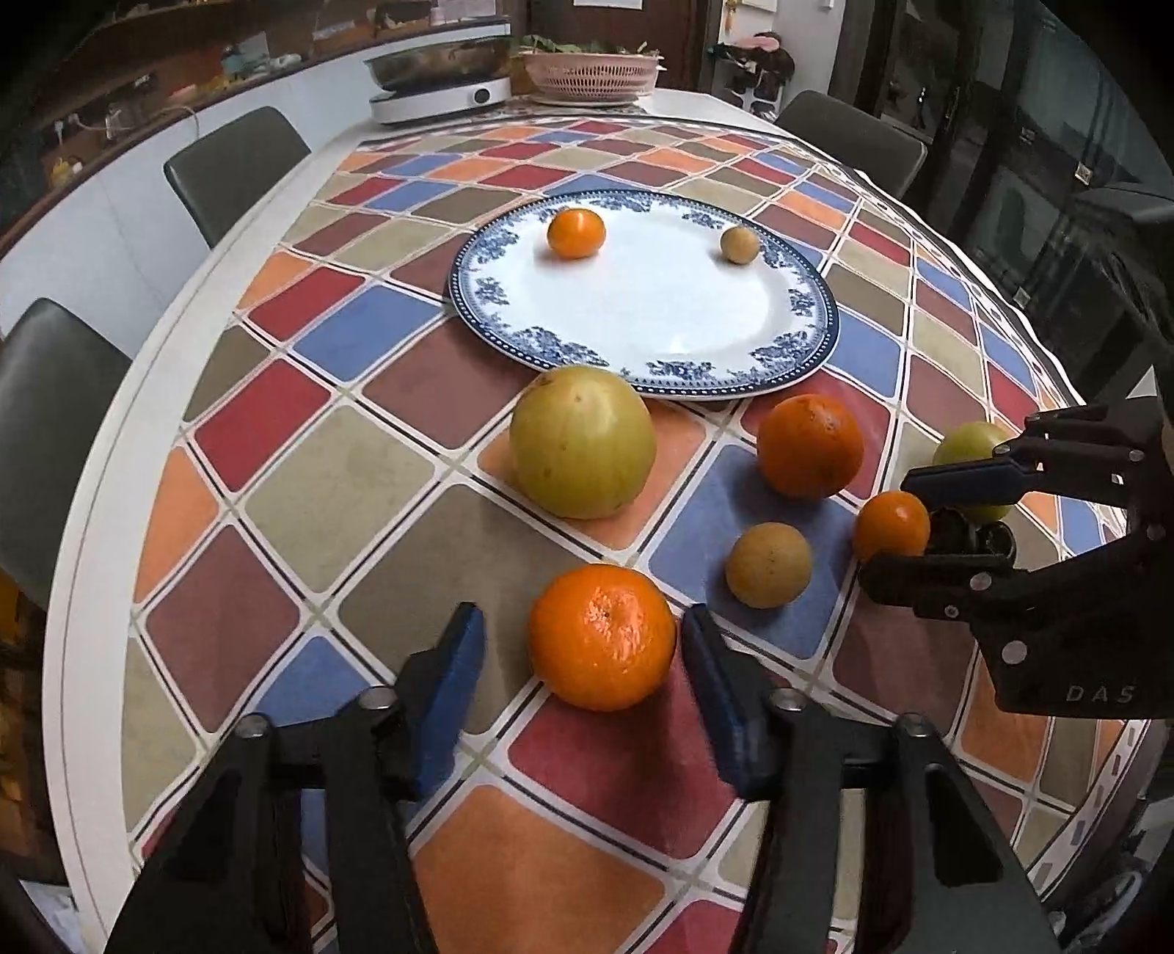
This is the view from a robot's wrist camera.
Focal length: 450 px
Can I get the width of the mandarin? Answer in a sentence.
The mandarin is approximately 3.8cm in width.

Any idea how wide the large yellow-green fruit located at <582, 442> is? Answer in a sentence.
The large yellow-green fruit located at <582, 442> is approximately 4.6cm in width.

distance camera the large yellow-green fruit located at <582, 442>
Answer in a sentence.
Relative to the camera, the large yellow-green fruit located at <582, 442> sits at a depth of 12.5cm.

Which is nearer to us in this shot, the mandarin or the checkered tabletop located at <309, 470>? Answer in a sentence.
Between the checkered tabletop and the mandarin, the nearer to the camera turns out to be the mandarin.

At what distance from the camera does the small brown fruit located at <769, 566> appear? Answer in a sentence.
The estimated depth of the small brown fruit located at <769, 566> from the camera is 12.6cm.

